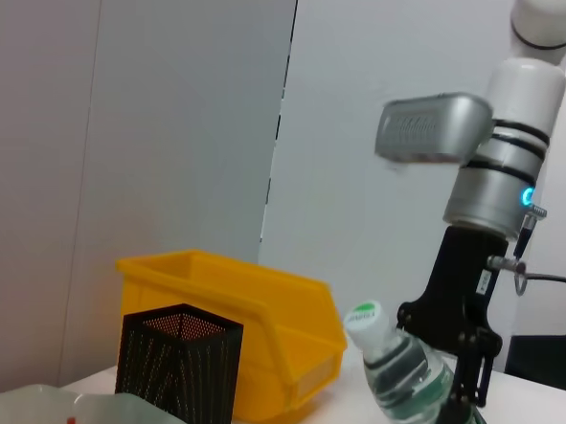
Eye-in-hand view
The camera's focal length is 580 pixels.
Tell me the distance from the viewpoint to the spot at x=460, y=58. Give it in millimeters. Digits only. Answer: 852
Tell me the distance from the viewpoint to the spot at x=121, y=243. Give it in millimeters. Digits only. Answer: 659
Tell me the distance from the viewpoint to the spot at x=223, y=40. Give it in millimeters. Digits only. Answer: 769
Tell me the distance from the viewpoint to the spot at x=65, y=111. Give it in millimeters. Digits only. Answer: 560
